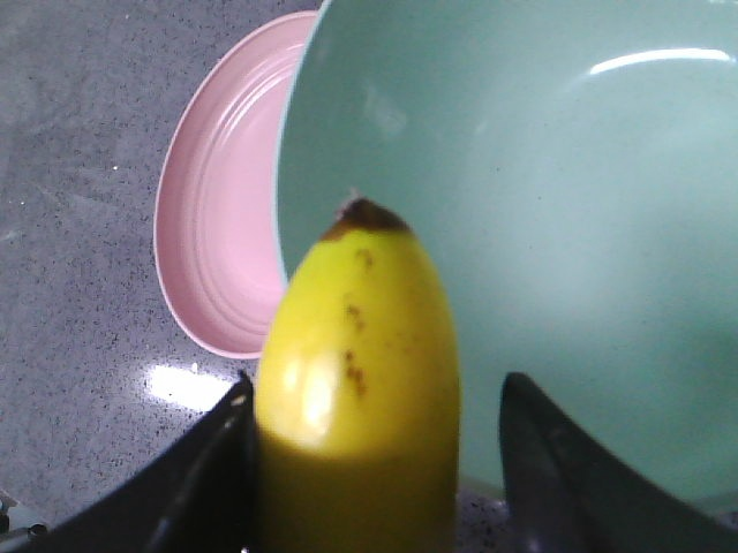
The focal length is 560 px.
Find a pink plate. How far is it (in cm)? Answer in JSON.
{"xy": [219, 270], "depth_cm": 36.6}
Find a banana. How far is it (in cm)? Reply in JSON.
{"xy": [358, 398], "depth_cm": 9.0}
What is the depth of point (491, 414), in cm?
17.7
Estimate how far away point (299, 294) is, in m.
0.101
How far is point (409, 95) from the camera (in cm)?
23.5
